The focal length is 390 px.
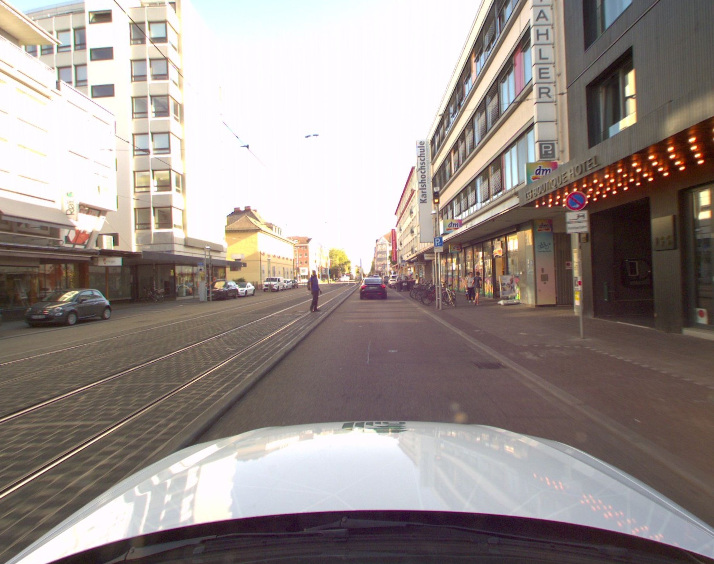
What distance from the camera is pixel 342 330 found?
37.7 ft

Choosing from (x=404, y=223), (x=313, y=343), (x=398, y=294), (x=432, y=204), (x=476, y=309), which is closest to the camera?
(x=313, y=343)

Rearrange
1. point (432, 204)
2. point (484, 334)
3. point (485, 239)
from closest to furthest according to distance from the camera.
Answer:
point (484, 334) < point (485, 239) < point (432, 204)

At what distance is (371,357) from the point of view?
7530 millimetres

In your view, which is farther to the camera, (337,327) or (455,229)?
(455,229)

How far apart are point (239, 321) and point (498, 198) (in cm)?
1292

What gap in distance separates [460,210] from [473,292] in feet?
29.9

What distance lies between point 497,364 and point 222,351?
5.45 meters

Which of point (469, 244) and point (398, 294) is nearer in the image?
point (469, 244)

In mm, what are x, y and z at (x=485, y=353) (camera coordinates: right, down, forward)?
(2609, 1432, 7849)

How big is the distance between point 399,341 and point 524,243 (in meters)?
9.22

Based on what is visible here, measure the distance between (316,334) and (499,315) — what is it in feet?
22.6

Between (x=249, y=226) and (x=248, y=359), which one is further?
(x=249, y=226)

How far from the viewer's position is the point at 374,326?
39.8 feet

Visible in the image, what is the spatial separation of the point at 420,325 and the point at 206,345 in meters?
6.34

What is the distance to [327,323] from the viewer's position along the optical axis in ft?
43.2

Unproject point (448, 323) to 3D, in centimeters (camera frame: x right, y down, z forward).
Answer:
(291, 132, 1236)

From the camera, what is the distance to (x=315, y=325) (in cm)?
1205

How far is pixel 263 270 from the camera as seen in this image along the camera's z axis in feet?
198

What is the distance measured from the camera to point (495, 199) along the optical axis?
1893cm

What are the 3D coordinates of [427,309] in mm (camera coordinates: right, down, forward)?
(3210, 1235, 17559)

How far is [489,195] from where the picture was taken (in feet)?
66.1

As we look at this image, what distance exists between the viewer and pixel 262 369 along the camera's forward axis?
21.0 ft
